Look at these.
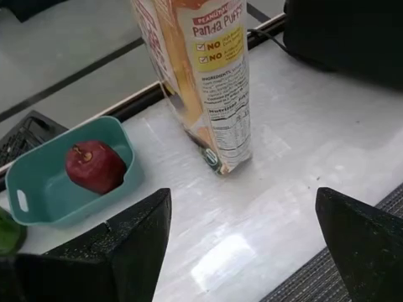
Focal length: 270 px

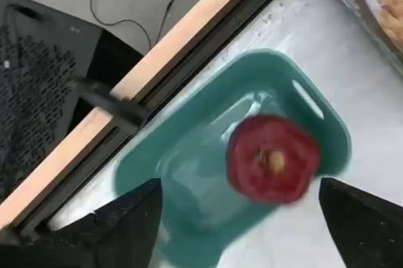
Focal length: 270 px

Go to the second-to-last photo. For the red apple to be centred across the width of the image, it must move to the right.
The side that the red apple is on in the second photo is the right.
